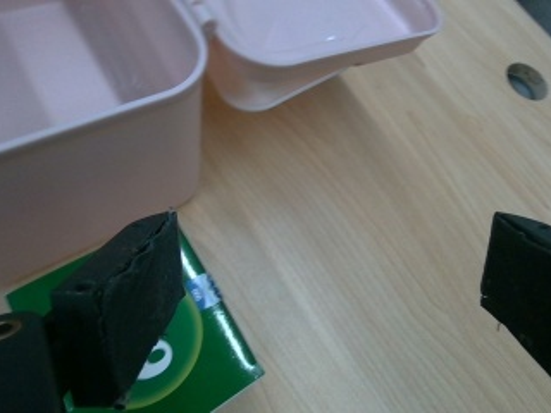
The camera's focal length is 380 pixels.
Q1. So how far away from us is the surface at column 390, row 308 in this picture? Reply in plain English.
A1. The camera is 0.266 m from the surface at column 390, row 308.

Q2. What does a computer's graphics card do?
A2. It processes images and video so they can be shown on a screen.

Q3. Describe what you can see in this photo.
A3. A pale pink plastic container with its lid open sits on a light wood-grain surface, next to a shiny green item with a round design on it. Two dark gripper fingers reach in from the left and right edges. There is also a small round hole in the surface near the top right.

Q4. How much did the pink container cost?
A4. The photo can't show that.

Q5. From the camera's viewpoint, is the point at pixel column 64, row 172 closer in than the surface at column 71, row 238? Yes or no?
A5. yes

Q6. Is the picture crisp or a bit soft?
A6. A bit soft and grainy.

